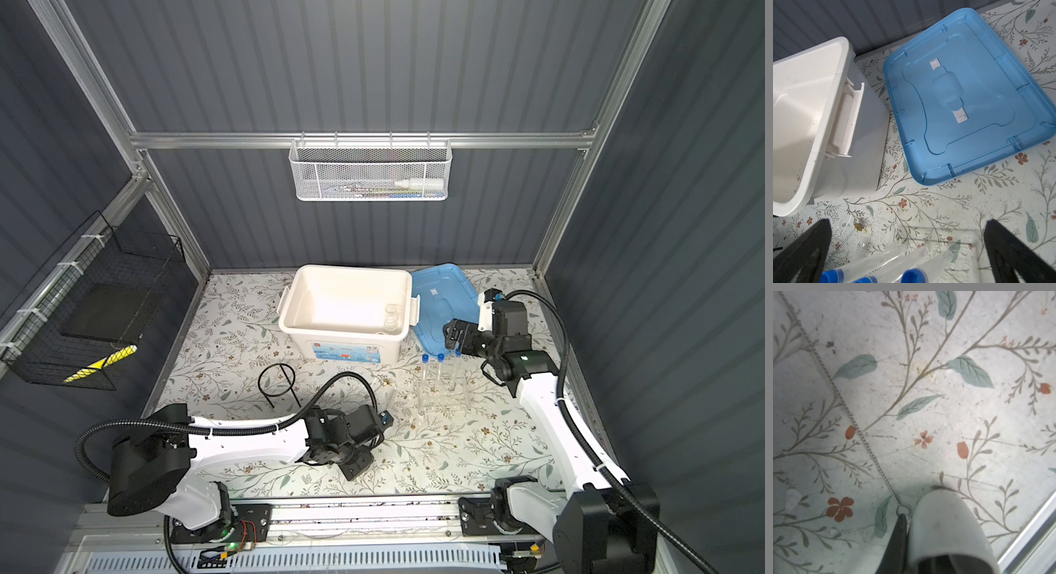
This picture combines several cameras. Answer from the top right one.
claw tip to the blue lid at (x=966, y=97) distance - 10.6 inches
